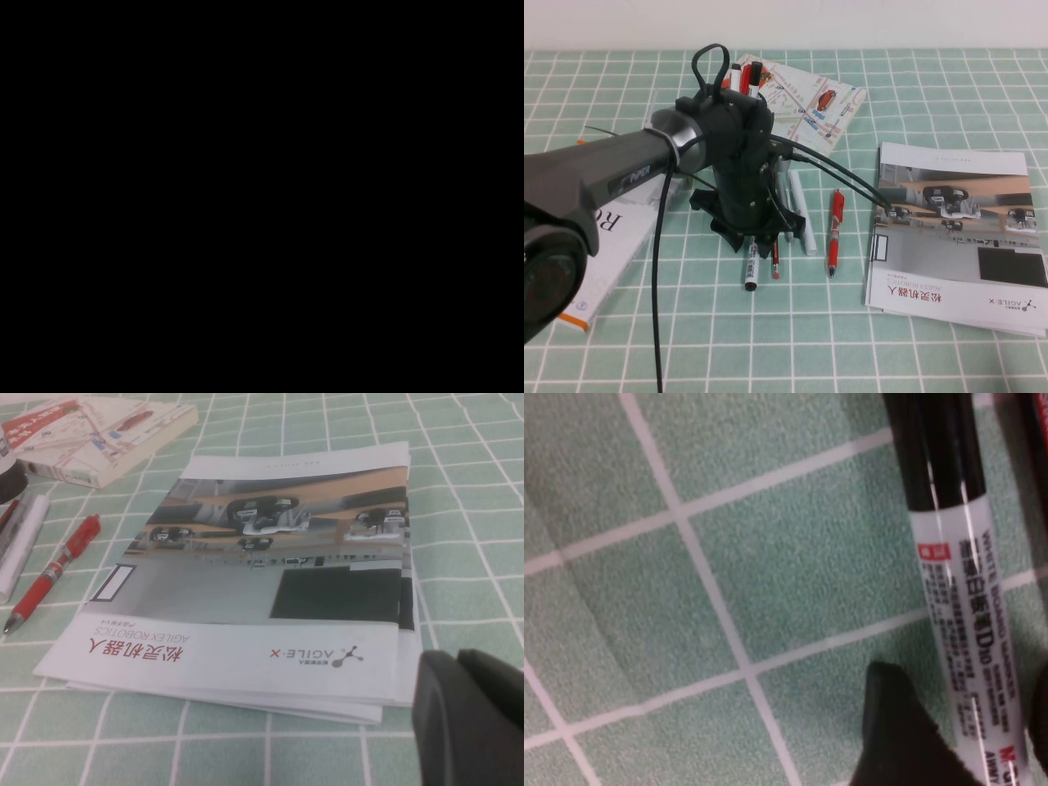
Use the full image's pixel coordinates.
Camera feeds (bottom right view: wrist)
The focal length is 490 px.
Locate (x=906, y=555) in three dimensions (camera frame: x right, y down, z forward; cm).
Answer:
(2.6, -0.8, 10.2)

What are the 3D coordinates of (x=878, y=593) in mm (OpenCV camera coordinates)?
(21, 0, 104)

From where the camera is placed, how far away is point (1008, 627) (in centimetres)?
9.3

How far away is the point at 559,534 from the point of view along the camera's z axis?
3.91 inches

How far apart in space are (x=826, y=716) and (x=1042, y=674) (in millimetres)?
48

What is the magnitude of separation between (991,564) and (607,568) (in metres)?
0.073

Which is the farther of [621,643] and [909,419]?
[621,643]

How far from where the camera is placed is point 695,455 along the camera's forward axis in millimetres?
95

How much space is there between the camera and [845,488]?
0.098 meters

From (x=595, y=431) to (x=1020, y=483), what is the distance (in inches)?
3.17

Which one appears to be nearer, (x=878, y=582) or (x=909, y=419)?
(x=909, y=419)

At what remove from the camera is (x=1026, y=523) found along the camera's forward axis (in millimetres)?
97

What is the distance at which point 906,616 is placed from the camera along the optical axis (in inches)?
4.17

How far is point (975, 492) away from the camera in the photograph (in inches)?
3.28

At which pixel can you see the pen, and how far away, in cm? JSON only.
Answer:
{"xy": [958, 581], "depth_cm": 8.8}

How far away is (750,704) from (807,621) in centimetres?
2.4

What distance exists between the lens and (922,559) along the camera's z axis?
91 mm
